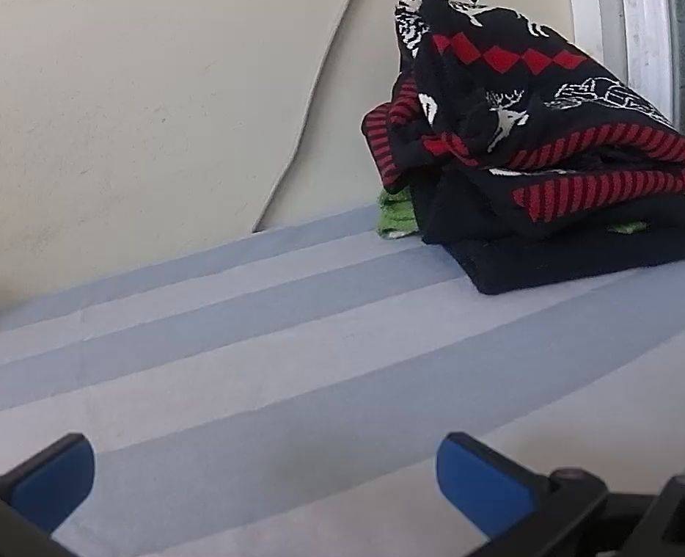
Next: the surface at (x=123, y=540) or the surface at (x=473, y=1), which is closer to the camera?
the surface at (x=123, y=540)
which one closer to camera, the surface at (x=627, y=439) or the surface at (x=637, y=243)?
the surface at (x=627, y=439)
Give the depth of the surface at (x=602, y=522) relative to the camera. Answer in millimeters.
approximately 81mm
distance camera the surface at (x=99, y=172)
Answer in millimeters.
approximately 387mm
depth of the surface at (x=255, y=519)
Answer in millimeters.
approximately 169mm
